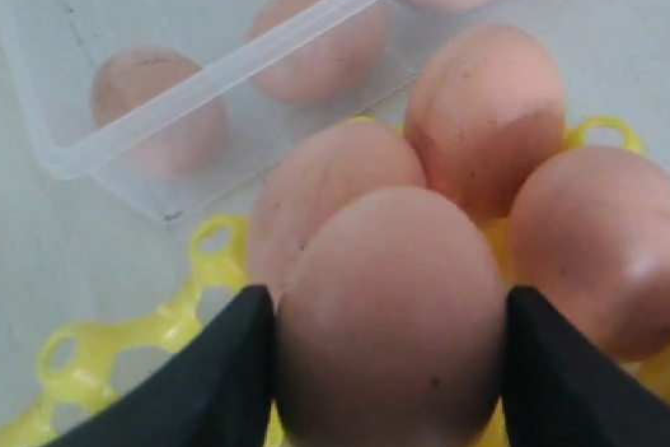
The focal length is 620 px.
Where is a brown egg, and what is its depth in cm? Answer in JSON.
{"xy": [390, 320], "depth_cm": 9.8}
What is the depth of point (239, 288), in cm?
16.8
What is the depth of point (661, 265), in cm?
12.0
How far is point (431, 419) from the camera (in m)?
0.097
